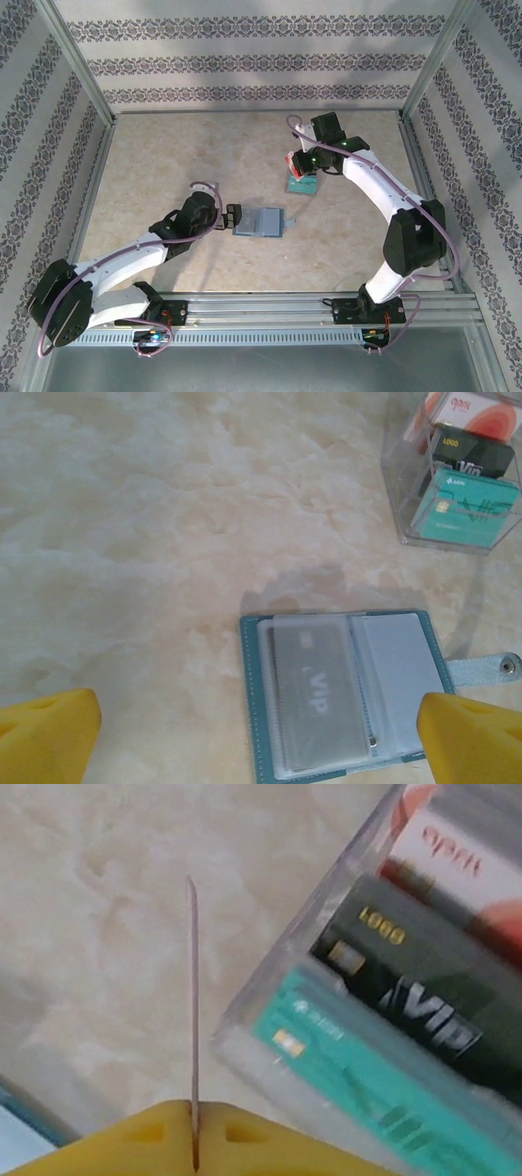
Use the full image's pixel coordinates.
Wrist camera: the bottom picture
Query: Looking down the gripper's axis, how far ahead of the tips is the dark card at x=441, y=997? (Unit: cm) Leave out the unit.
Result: 9.2
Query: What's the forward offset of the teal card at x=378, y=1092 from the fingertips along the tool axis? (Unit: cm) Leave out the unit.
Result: 8.6
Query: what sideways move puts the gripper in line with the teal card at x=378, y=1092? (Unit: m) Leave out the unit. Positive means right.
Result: +0.062
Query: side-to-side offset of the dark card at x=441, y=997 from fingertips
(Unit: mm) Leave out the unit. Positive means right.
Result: +79
